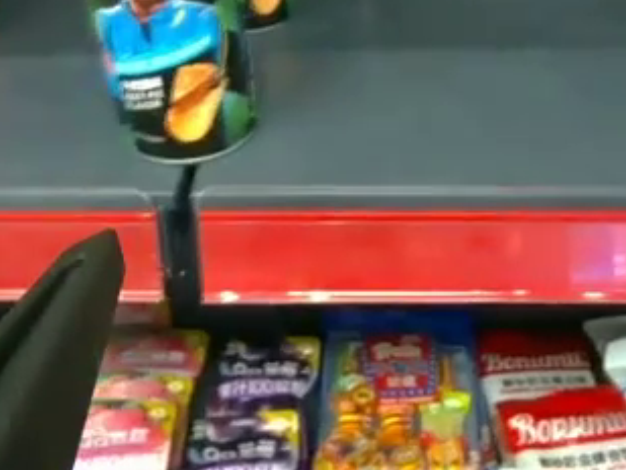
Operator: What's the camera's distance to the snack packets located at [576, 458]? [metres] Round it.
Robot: 0.59
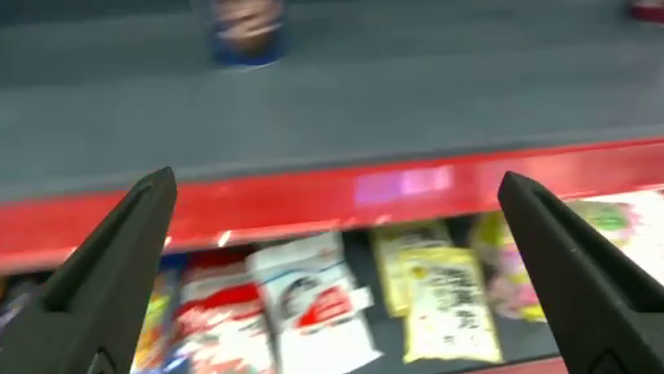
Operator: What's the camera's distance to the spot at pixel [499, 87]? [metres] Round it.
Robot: 0.36
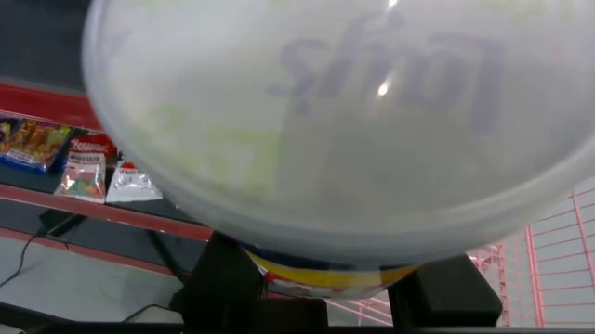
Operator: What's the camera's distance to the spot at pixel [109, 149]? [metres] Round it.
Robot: 0.75
